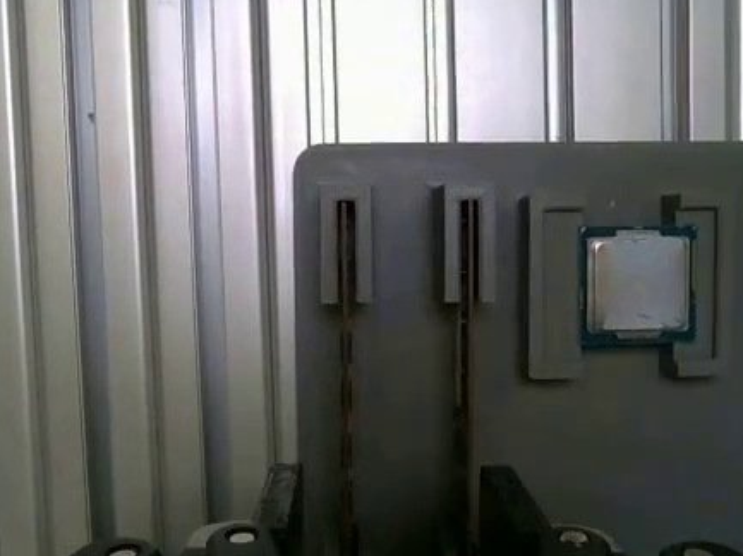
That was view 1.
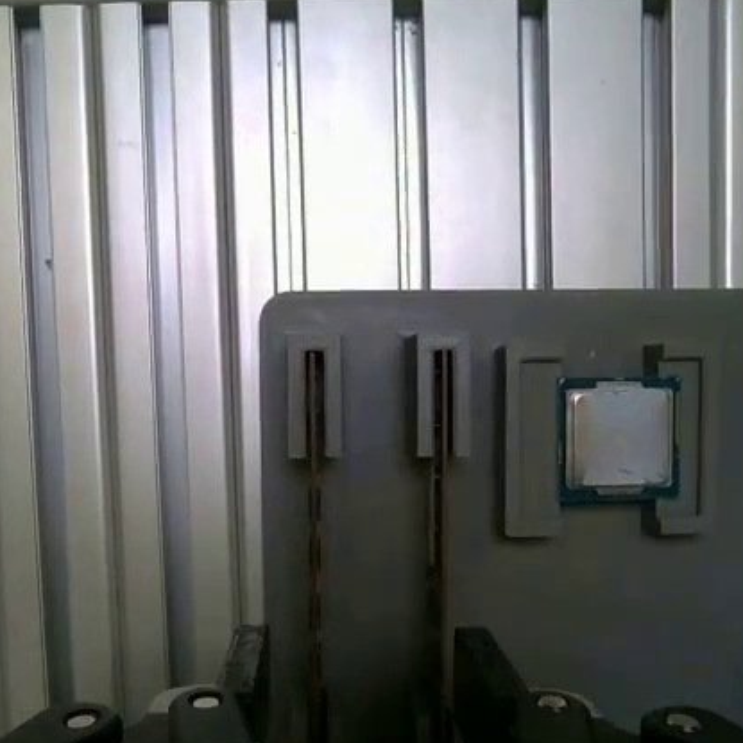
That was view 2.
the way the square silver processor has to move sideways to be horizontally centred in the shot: left.
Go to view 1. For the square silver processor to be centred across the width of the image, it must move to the left.
